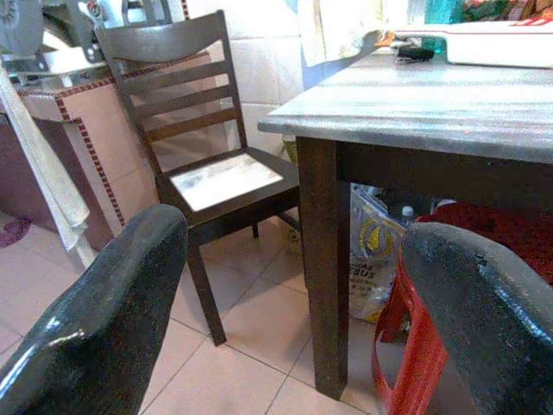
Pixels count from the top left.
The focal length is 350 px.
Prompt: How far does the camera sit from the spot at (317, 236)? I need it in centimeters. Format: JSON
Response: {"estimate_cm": 58.0}

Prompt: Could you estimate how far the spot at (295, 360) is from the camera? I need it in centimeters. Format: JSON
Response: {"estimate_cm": 94.5}

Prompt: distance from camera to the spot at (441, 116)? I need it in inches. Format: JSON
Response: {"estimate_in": 16.0}

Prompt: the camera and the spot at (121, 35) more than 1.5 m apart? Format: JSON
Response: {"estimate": false}

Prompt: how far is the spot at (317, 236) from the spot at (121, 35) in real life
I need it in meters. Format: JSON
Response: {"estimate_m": 0.781}

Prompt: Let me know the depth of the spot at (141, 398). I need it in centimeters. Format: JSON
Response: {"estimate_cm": 7.6}

